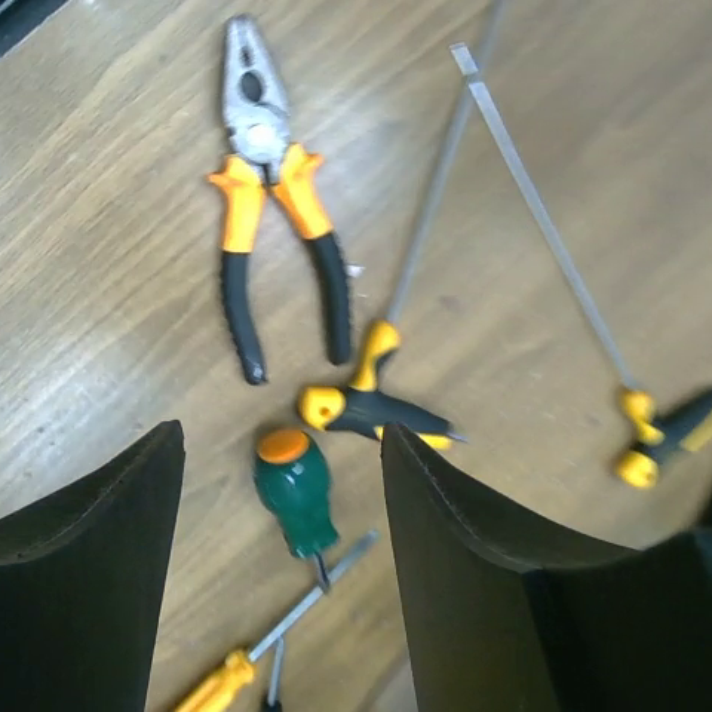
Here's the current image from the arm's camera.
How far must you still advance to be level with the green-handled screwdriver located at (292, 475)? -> ~4.1 centimeters
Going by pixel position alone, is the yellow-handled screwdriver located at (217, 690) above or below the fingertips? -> below
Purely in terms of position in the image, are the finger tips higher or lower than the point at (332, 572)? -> higher
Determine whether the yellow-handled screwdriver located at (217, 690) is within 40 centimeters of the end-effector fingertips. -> yes
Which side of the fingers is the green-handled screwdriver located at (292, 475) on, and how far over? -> right: 0.1 centimeters
